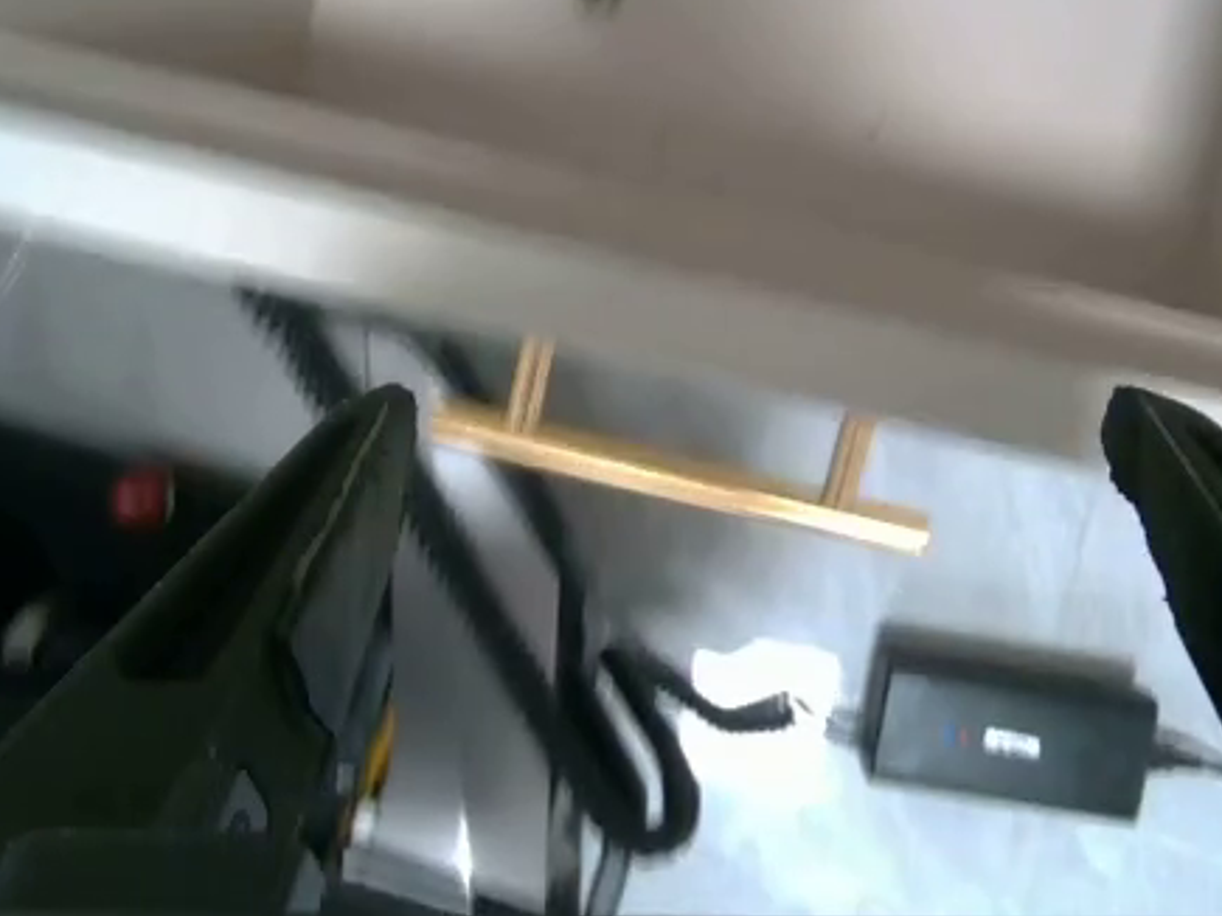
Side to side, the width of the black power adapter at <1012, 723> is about 114 millimetres.
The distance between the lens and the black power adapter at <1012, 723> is 709 millimetres.
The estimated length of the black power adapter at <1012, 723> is 228 millimetres.
